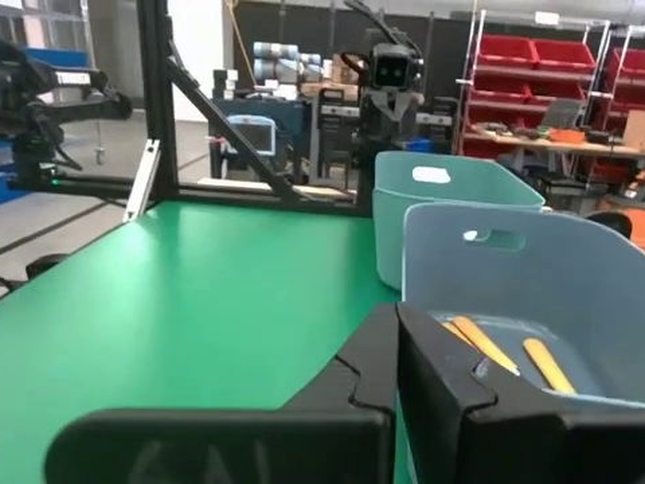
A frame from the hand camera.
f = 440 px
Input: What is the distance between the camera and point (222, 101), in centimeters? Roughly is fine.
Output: 261 cm
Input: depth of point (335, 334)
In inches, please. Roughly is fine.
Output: 16 in
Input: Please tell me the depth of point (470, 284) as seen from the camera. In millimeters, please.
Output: 424 mm
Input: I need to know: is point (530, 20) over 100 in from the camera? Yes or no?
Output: yes
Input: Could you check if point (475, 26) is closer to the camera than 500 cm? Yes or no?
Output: yes
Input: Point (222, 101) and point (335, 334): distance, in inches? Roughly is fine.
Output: 97 in
